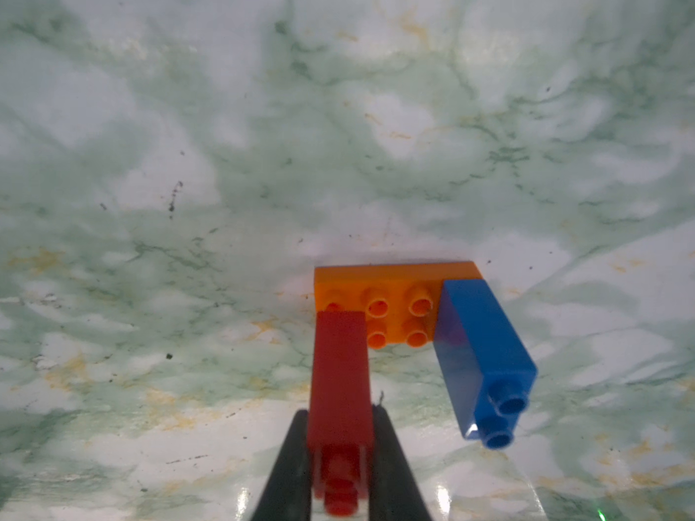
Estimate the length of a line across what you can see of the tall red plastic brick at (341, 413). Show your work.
Actual size ~ 1.5 cm
Edge pixels: (309, 413), (372, 413)
Apparent size = 372 - 309 = 63 px
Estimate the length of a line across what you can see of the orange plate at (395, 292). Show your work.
Actual size ~ 3.0 cm
Edge pixels: (397, 264), (400, 342)
Apparent size = sqrt((400 - 397)**2 + (342 - 264)**2) = 78 px
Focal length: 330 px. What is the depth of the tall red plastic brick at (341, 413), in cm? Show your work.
Depth = focal length * actual size / apparent size = 330 * 1.5 / 63 = 7.9 cm
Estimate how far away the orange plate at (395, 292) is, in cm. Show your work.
Depth = focal length * actual size / apparent size = 330 * 3.0 / 78 = 12.7 cm
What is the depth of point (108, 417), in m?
0.173
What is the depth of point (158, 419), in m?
0.176
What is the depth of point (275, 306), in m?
0.140
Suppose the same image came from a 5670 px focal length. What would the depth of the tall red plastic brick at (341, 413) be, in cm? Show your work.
Depth = focal length * actual size / apparent size = 5670 * 1.5 / 63 = 135.0 cm
